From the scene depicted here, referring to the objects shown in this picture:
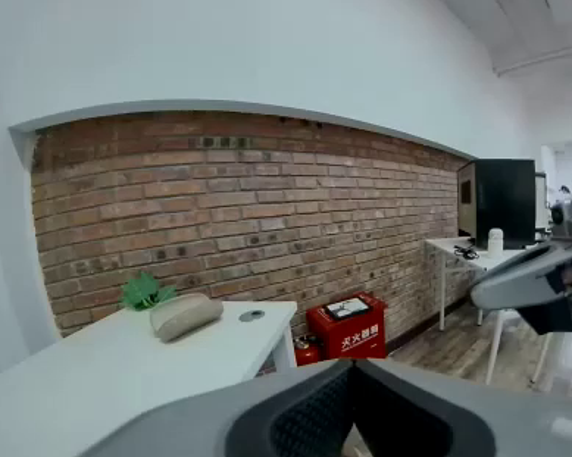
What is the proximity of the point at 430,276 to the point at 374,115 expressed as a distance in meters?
1.223

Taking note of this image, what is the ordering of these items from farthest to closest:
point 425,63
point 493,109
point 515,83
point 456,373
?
point 515,83 → point 493,109 → point 425,63 → point 456,373

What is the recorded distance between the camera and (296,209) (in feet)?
3.417

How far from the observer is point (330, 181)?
43.45 inches

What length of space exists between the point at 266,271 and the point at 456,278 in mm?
1695

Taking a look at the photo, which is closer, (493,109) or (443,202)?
(443,202)

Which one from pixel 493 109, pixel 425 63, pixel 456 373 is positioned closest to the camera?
pixel 456 373

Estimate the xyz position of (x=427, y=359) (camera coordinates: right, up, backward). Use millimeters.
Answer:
(874, -859, -1086)

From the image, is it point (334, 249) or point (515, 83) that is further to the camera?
point (515, 83)

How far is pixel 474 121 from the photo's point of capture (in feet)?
4.725

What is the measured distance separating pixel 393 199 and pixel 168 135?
120.2 centimetres

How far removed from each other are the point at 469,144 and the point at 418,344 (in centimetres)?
170.7

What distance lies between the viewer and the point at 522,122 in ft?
7.050

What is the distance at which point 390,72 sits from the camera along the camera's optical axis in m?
1.070

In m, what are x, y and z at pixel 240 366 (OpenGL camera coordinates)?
(-0.090, -0.234, -0.354)

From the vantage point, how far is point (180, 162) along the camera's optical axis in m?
0.875

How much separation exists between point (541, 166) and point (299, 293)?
428.2 centimetres

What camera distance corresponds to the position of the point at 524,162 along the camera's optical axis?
691 millimetres

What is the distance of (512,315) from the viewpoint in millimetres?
1136

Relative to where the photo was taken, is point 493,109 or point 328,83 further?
point 493,109

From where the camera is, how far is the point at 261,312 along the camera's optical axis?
22.77 inches

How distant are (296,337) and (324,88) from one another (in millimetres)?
1182

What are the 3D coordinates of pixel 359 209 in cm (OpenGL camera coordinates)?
(39.5, 11.1, -116.8)
